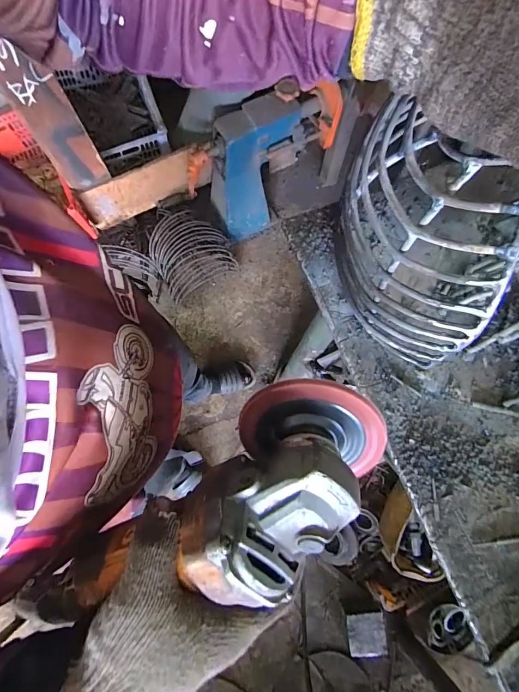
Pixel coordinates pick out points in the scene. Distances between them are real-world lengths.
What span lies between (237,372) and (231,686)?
890 millimetres

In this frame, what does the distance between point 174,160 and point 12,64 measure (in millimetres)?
464

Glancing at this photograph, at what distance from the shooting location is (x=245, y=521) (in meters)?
0.203

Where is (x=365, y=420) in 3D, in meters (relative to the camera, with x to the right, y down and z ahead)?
(0.068, 0.048, 0.238)

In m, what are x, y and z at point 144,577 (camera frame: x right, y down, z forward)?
(-0.063, 0.128, 0.206)

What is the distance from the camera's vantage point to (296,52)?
0.213 meters

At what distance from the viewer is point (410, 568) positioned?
0.946 m

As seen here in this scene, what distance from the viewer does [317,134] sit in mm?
1118

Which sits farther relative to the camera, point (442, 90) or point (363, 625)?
point (363, 625)

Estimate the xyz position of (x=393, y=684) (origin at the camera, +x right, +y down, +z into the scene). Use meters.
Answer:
(0.364, 0.919, 1.014)

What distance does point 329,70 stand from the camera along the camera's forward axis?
22.0cm

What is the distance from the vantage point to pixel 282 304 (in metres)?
1.333

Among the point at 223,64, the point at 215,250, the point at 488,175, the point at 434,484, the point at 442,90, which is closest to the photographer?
the point at 442,90

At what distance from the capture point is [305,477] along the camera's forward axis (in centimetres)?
20.0

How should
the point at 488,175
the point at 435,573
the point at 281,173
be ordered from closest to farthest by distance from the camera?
the point at 488,175 < the point at 435,573 < the point at 281,173

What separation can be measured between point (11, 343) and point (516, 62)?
0.255 meters

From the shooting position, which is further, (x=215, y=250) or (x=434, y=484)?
(x=215, y=250)

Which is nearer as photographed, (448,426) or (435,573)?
(448,426)

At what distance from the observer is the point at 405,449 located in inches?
13.62

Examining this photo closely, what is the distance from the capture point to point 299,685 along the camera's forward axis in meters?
1.091

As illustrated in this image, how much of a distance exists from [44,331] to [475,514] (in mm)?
379

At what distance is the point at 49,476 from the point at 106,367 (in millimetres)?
73

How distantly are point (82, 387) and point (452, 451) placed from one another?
323 mm
